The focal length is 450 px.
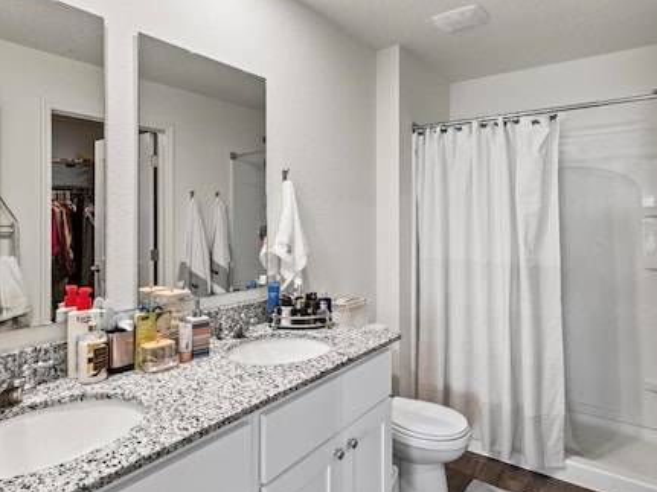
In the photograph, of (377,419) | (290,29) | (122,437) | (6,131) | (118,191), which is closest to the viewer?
(122,437)

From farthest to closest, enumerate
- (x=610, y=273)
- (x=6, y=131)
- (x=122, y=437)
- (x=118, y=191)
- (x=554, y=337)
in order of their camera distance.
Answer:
(x=610, y=273) → (x=554, y=337) → (x=118, y=191) → (x=6, y=131) → (x=122, y=437)

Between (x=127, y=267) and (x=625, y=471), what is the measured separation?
264 centimetres

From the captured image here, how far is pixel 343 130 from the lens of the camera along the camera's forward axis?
2471 millimetres

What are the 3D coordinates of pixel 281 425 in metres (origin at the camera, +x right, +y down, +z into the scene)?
(-0.13, 0.48, 1.26)

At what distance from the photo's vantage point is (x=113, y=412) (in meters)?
1.15

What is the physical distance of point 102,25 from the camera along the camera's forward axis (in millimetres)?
1352

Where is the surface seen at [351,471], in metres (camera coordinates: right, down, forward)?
(0.08, 0.76, 1.59)

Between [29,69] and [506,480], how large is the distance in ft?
9.16

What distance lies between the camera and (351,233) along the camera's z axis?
8.44ft

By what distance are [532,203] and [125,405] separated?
7.29 feet

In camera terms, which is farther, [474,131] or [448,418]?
[474,131]

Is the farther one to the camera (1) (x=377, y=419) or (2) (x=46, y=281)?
(1) (x=377, y=419)

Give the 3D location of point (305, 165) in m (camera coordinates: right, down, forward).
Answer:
(-0.11, -0.40, 2.20)

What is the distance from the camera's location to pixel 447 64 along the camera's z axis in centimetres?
303

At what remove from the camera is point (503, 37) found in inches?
102

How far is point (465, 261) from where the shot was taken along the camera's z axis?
2.75 m

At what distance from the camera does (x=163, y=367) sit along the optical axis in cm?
134

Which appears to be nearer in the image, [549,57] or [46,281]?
[46,281]

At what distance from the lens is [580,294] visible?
122 inches

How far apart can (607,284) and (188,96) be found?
281 cm

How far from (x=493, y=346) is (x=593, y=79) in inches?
72.4

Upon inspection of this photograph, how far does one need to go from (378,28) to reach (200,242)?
1589 millimetres
